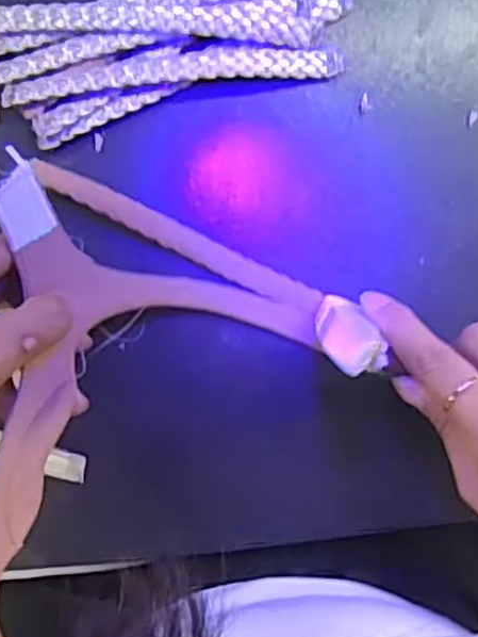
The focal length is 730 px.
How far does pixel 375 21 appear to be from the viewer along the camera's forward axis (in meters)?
0.37

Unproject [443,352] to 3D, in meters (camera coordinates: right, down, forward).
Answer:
(0.085, 0.014, 0.309)

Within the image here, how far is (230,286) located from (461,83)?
15.5 cm

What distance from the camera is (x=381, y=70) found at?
0.37 metres

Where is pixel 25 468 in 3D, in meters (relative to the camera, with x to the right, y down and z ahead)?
(-0.083, 0.057, 0.275)

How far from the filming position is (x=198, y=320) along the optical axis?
0.37 meters

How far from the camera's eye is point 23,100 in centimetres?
34.9

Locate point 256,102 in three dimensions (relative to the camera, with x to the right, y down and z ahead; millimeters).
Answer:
(8, -108, 365)

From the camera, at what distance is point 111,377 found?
364 mm

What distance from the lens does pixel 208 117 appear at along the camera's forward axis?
363 millimetres

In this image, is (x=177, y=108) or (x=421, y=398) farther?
(x=177, y=108)

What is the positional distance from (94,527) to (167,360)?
0.10m

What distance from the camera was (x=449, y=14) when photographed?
1.227 feet

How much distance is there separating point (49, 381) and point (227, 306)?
0.10 meters

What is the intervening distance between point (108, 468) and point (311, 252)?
15.1 cm

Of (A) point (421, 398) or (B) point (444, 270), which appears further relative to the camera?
(B) point (444, 270)

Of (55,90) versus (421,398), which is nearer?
(421,398)

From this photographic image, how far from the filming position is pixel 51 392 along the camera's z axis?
30.1 centimetres

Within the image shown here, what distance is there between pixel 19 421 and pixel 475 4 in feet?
0.99

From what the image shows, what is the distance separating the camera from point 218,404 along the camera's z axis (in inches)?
14.73

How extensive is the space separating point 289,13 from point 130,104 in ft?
0.30
